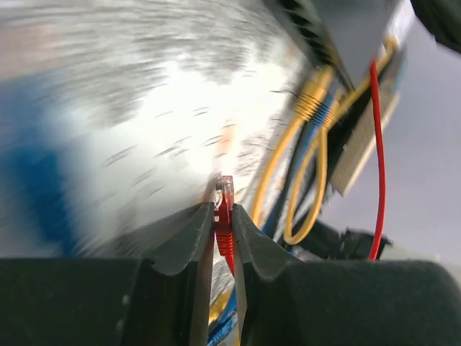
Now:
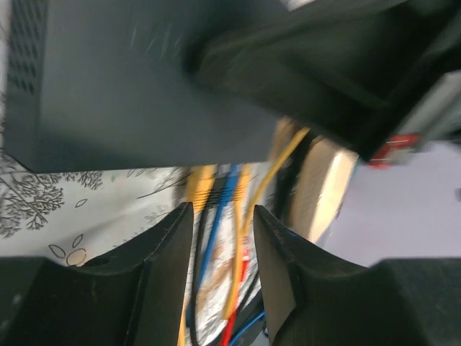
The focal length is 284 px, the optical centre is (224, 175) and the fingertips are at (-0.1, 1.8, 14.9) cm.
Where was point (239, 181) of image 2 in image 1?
[333, 104]
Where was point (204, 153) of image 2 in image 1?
[340, 50]
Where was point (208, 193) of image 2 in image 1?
[317, 105]
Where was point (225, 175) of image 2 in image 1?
[330, 93]
